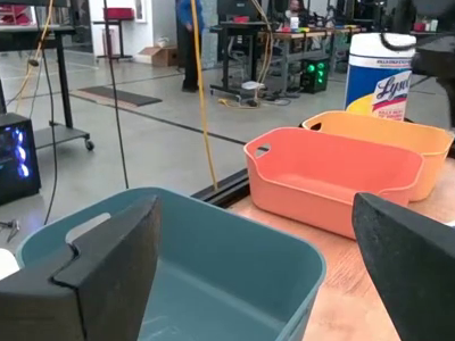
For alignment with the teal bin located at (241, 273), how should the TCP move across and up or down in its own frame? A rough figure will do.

right 8 millimetres; down 159 millimetres

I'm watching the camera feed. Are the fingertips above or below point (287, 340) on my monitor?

above

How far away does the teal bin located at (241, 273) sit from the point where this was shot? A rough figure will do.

317 millimetres

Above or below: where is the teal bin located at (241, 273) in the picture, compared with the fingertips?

below

